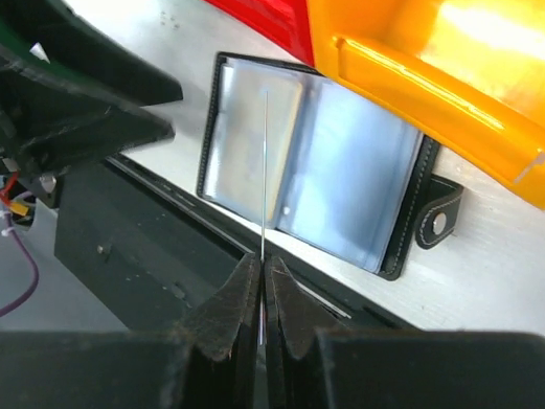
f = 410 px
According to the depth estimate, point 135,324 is 38 centimeters from the camera.
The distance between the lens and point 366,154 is 22 centimeters.
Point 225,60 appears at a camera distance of 28 centimeters.
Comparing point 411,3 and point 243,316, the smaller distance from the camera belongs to point 243,316.
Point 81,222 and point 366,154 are 31 centimeters apart.
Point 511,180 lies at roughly 16 centimeters from the camera.
